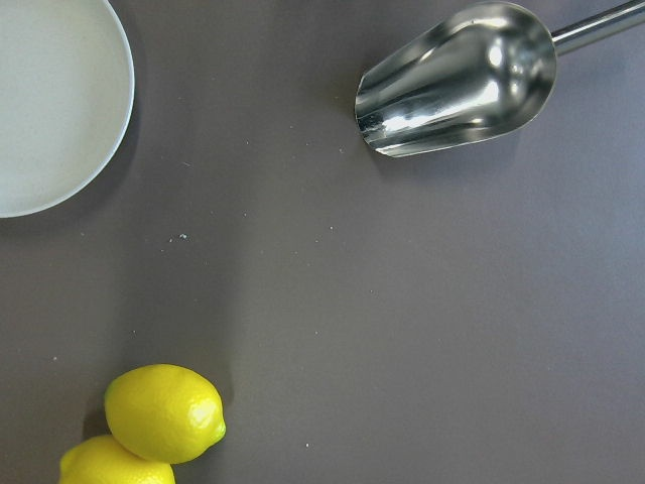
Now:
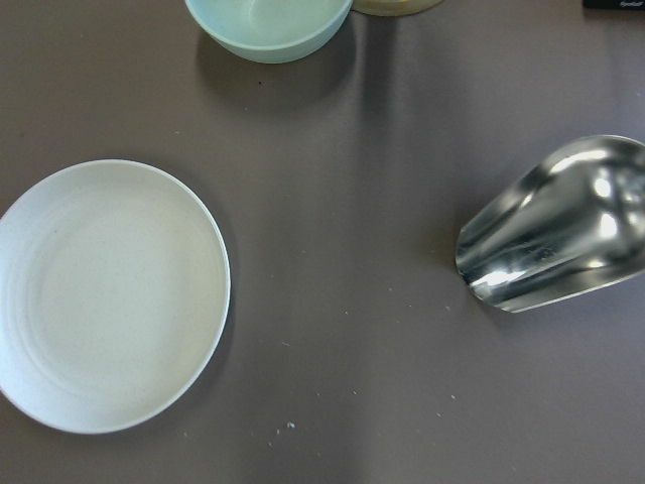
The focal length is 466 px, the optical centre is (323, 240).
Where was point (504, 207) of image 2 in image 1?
[406, 58]
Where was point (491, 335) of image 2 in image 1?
[375, 179]
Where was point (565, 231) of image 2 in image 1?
[455, 90]
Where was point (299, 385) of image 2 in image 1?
[195, 202]
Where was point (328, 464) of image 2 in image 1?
[213, 273]
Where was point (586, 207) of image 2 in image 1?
[477, 70]
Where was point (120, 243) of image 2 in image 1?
[24, 40]
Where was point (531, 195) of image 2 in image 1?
[432, 50]
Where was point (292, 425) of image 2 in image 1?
[185, 236]
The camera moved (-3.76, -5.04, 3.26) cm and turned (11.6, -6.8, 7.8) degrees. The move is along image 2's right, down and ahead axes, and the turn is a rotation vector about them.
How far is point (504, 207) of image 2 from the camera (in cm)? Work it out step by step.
In image 1: (406, 58)
Lens distortion: small
Without the rotation = (406, 58) rotated by (-11.6, 6.8, -7.8) degrees = (439, 144)
Parallax in x = 439 - 504 = -65 px
Pixels from centre = 439 - 323 = 116 px
Depth = (focal length * move right - pixels from centre * move ahead) / parallax = (466 * (-3.76) - 116 * 3.26) / (-65) = (-1752.16 - 378.16) / (-65) = -2130.32 / (-65) = 32.8 cm
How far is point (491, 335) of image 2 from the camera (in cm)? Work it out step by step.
In image 1: (375, 179)
Lens distortion: small
Without the rotation = (375, 179) rotated by (-11.6, 6.8, -7.8) degrees = (429, 263)
Parallax in y = 263 - 335 = -72 px
Pixels from centre = 263 - 240 = 23 px
Depth = (focal length * move down - pixels from centre * move ahead) / parallax = (466 * (-5.04) - 23 * 3.26) / (-72) = (-2348.64 - 74.98) / (-72) = -2423.62 / (-72) = 33.7 cm
